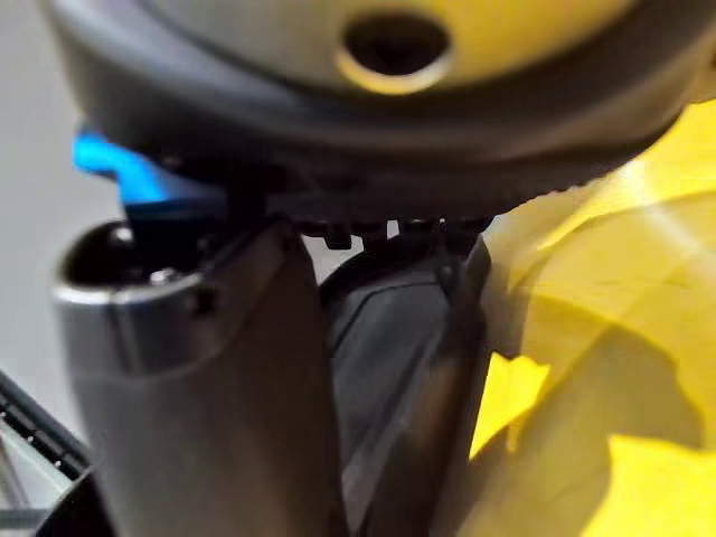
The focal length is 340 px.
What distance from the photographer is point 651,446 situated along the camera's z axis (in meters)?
0.07

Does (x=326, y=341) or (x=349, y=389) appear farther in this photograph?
(x=349, y=389)

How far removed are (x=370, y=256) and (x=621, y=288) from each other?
96mm

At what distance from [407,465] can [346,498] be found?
20 mm

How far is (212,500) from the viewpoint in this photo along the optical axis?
56 mm

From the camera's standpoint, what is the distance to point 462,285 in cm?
12.1

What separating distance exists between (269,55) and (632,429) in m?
0.09

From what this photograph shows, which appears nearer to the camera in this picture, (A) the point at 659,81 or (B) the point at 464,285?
(A) the point at 659,81

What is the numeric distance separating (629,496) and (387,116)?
0.11 meters

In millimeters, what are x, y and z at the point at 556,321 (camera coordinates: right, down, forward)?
(69, 18, 123)

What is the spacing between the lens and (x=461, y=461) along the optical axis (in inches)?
4.16

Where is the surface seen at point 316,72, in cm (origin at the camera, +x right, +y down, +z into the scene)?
(-0.7, -2.7, 4.6)

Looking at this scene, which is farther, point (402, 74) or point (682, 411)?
point (682, 411)

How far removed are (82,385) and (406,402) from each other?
2.92 inches

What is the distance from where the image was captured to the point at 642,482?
0.08m

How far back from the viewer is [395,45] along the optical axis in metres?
0.04

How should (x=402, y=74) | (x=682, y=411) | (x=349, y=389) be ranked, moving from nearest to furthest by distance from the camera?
(x=402, y=74) < (x=682, y=411) < (x=349, y=389)

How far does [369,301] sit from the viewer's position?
5.49 inches

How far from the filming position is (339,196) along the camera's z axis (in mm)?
63

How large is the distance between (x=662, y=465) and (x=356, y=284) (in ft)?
0.37

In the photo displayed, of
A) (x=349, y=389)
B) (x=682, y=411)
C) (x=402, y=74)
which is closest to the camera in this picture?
(x=402, y=74)

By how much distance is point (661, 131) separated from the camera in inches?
2.38

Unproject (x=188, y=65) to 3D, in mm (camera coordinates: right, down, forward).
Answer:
(-24, -28, 46)
